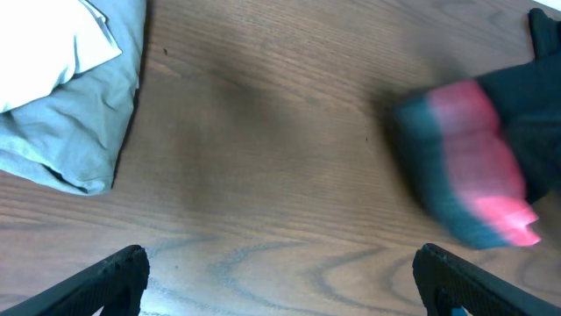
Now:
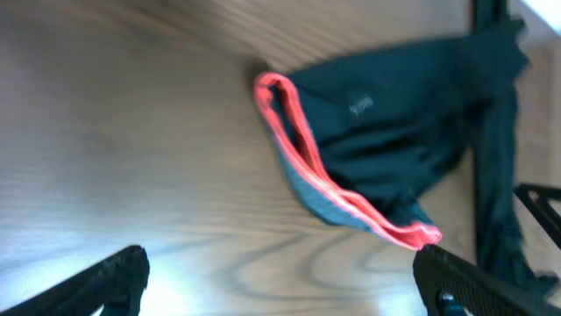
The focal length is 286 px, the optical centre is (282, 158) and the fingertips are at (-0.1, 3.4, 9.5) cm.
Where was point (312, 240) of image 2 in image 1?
[391, 253]
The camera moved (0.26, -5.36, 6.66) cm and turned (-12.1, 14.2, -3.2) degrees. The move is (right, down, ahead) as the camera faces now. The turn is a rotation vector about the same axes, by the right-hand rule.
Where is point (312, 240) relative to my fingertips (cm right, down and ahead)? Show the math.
Same point in image 1: (391, 253)
Lens distortion: small
Without the rotation = (391, 253) rotated by (12.1, -14.2, 3.2) degrees = (309, 189)
Disparity in y = 189 − 240 = -51 px
Pixels from centre = 189 − 158 = 31 px
Depth = (focal length × move down − pixels from centre × move ahead) / disparity = (286 × (-5.36) − 31 × 6.66) / (-51) = (-1532.96 − 206.46) / (-51) = -1739.42 / (-51) = 34.1 cm
Right of the camera = (x − centre x) × depth / focal length = (312 − 282) × 34.1 / 286 = 3.6 cm
Down from the camera = (y − centre y) × depth / focal length = (240 − 158) × 34.1 / 286 = 9.8 cm
From the fingertips = (right, down, depth) − fingertips = (3.6, 9.8, 34.1) − (-0.1, 3.4, 9.5) = (3.7, 6.4, 24.6) cm
Between the fingers? no
